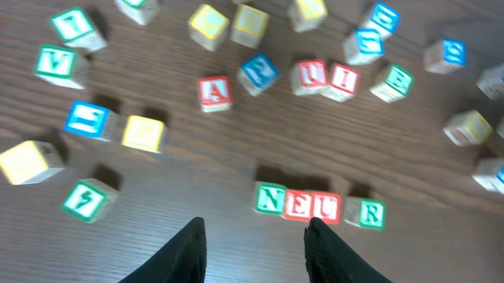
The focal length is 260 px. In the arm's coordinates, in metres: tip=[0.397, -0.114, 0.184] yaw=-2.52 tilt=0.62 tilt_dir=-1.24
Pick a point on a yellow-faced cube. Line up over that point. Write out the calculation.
Yellow-faced cube: at (144, 132)
Where the gripper would land: (218, 194)
Error right in the picture ≈ -0.073 m
Error up in the picture ≈ 0.061 m
Picture right, in the arm's axes = (cos(yaw), sin(yaw)) = (cos(-2.52), sin(-2.52)) = (-0.813, -0.582)
Picture up, in the arm's axes = (-sin(yaw), cos(yaw)) = (0.582, -0.813)
Move = error right × picture right + error up × picture up = -0.073 × (-0.813, -0.582) + 0.061 × (0.582, -0.813) = (0.095, -0.007) m
Goal = tip + move = (0.397, -0.114) + (0.095, -0.007) = (0.492, -0.121) m
Distance to move = √(0.095² + (-0.007)²) = 0.095 m
Lined up before moving (within 0.02 m)? 0.095 ≥ 0.02, so no
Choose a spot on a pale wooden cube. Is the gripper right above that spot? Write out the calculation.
Pale wooden cube: at (61, 66)
Where the gripper would land: (218, 194)
Error right in the picture ≈ -0.151 m
Error up in the picture ≈ 0.121 m
Picture right, in the arm's axes = (cos(yaw), sin(yaw)) = (cos(-2.52), sin(-2.52)) = (-0.813, -0.582)
Picture up, in the arm's axes = (-sin(yaw), cos(yaw)) = (0.582, -0.813)
Move = error right × picture right + error up × picture up = -0.151 × (-0.813, -0.582) + 0.121 × (0.582, -0.813) = (0.193, -0.010) m
Goal = tip + move = (0.397, -0.114) + (0.193, -0.010) = (0.590, -0.124) m
Distance to move = √(0.193² + (-0.010)²) = 0.193 m
Lined up (within 0.02 m)? 0.193 ≥ 0.02, so no
